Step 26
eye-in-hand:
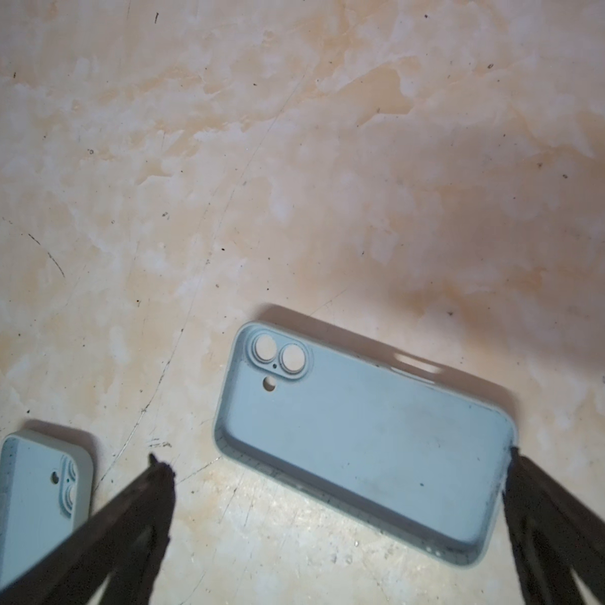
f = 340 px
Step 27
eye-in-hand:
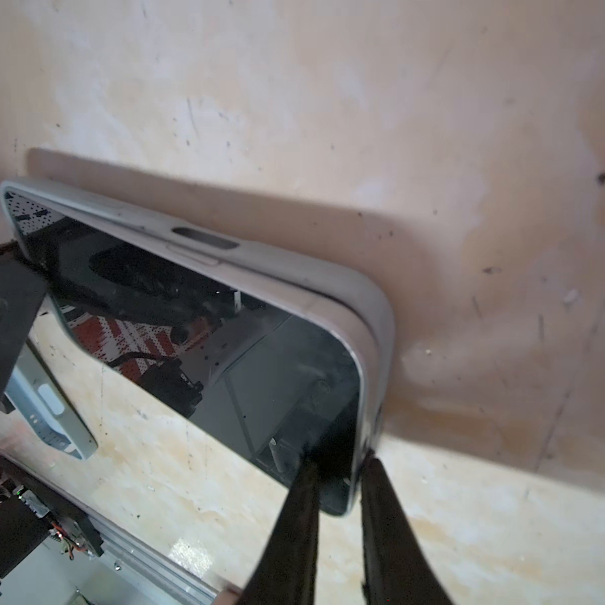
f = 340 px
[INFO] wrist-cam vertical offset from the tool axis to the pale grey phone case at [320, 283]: 54 mm up
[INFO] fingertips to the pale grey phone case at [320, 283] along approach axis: 10 mm
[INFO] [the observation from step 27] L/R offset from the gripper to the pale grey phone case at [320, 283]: 3 mm to the left
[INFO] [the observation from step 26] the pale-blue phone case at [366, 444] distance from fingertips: 89 mm
